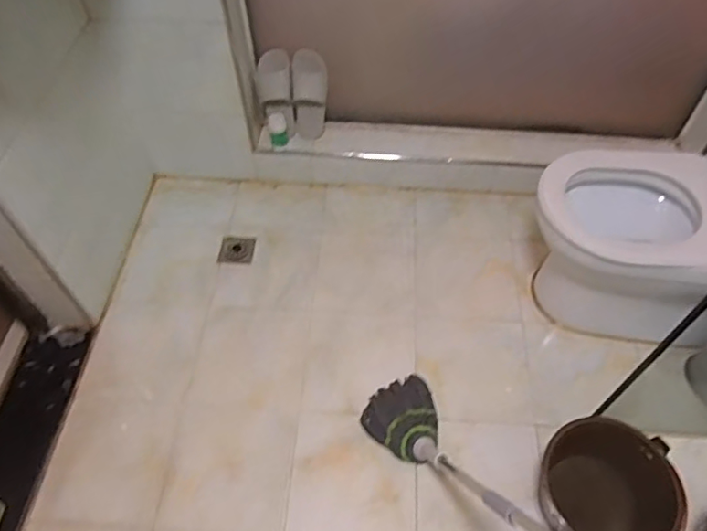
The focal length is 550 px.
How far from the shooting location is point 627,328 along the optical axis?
145.4 cm

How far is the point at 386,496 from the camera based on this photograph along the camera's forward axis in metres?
1.29

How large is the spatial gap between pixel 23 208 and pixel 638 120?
176.9 centimetres

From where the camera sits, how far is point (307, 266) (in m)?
1.69

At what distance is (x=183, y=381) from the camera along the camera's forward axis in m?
1.46

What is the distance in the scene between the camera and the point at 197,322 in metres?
1.56

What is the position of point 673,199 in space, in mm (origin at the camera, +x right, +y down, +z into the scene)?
(780, -160, 1355)

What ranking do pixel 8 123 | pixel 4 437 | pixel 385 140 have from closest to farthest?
1. pixel 8 123
2. pixel 4 437
3. pixel 385 140

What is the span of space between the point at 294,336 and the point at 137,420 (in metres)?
0.45

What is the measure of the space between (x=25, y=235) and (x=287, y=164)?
82.9 centimetres

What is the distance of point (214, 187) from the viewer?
1.90 m

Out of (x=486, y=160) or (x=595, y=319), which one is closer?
(x=595, y=319)

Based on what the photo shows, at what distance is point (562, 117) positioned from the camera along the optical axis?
1857mm

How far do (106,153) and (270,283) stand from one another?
1.947 ft

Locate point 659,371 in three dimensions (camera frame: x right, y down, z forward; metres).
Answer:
(0.787, 0.273, 1.430)

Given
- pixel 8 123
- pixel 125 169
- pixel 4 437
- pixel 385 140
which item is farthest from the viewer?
pixel 385 140

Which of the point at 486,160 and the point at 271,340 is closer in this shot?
the point at 271,340

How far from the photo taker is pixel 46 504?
1.29 m

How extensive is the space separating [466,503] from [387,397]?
0.996ft

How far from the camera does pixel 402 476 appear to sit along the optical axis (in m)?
1.30

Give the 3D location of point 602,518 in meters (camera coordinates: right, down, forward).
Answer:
(0.537, 0.546, 1.194)

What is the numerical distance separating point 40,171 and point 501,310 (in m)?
1.23
